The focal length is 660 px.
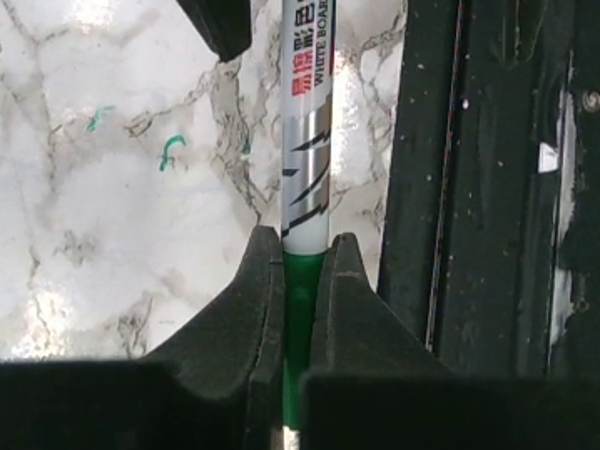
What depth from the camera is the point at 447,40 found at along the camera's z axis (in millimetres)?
340

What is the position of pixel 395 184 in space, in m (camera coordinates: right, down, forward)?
(0.049, -0.021, 0.332)

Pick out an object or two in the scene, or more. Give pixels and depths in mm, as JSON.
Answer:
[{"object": "white marker", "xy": [311, 9], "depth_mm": 117}]

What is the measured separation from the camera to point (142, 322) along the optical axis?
0.30 meters

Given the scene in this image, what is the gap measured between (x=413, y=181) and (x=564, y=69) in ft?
0.36

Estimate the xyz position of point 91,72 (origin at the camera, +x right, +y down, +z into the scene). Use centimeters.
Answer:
(-9.5, -7.0, 30.0)

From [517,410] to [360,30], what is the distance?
31.5cm

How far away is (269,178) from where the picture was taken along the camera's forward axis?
0.32 m

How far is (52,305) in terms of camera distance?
0.30m

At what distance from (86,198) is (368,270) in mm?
137

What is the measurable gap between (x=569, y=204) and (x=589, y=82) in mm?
70

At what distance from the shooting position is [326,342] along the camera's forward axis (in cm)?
8.5

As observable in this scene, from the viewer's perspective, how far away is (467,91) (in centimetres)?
34.1

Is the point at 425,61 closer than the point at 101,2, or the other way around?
the point at 101,2

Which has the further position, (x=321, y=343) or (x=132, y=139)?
(x=132, y=139)

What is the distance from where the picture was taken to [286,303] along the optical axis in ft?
0.33

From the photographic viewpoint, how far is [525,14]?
0.355 ft

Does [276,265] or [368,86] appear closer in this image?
[276,265]
